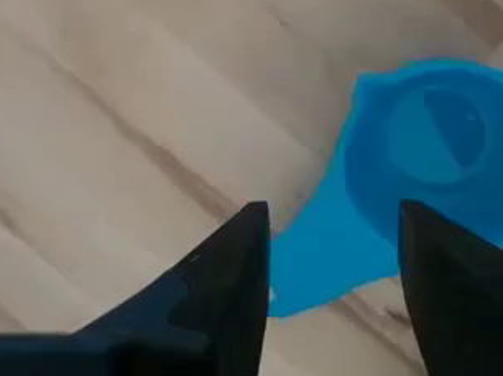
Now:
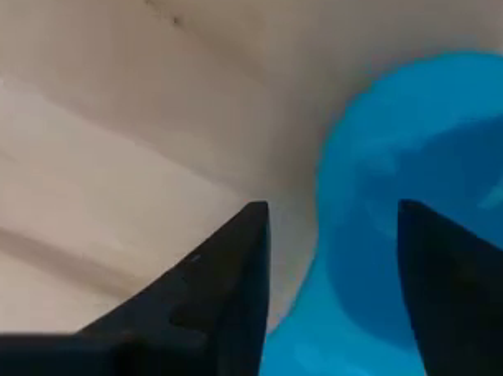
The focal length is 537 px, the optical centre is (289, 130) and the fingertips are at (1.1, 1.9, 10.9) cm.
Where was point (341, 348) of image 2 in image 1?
[350, 230]
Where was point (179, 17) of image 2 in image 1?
[286, 21]
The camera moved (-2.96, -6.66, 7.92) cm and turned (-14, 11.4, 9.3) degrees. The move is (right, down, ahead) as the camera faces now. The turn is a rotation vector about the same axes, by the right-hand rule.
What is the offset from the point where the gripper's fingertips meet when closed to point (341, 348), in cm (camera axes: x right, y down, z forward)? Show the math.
Same point in image 1: (350, 230)
Lens distortion: small
With the camera's turn undone = (350, 230) rotated by (14, -11.4, -9.3) degrees = (247, 95)
Parallax in y = 95 - 348 = -253 px
Pixels from centre = 95 - 130 = -35 px
Depth = (focal length * move down - pixels from centre * move ahead) / parallax = (537 * (-6.66) - (-35) * 7.92) / (-253) = (-3576.42 - (-277.2)) / (-253) = -3299.22 / (-253) = 13.0 cm
Right of the camera = (x - centre x) * depth / focal length = (341 - 289) * 13.0 / 537 = 1.3 cm
Down from the camera = (y - centre y) * depth / focal length = (348 - 130) * 13.0 / 537 = 5.3 cm
From the fingertips = (right, down, depth) - fingertips = (1.3, 5.3, 13.0) - (1.1, 1.9, 10.9) = (0.2, 3.4, 2.1) cm
If I closed now, would that point be between the fingertips? no
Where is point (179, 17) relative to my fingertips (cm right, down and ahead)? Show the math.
Same point in image 1: (286, 21)
Lens distortion: small
With the camera's turn undone = (286, 21) rotated by (14, -11.4, -9.3) degrees = (141, -119)
Parallax in y = -119 - 17 = -136 px
Pixels from centre = -119 - 130 = -249 px
Depth = (focal length * move down - pixels from centre * move ahead) / parallax = (537 * (-6.66) - (-249) * 7.92) / (-136) = (-3576.42 - (-1972.08)) / (-136) = -1604.34 / (-136) = 11.8 cm
Right of the camera = (x - centre x) * depth / focal length = (179 - 289) * 11.8 / 537 = -2.4 cm
Down from the camera = (y - centre y) * depth / focal length = (17 - 130) * 11.8 / 537 = -2.5 cm
From the fingertips = (right, down, depth) - fingertips = (-2.4, -2.5, 11.8) - (1.1, 1.9, 10.9) = (-3.5, -4.4, 0.9) cm
If I closed now, would that point be between the fingertips? no
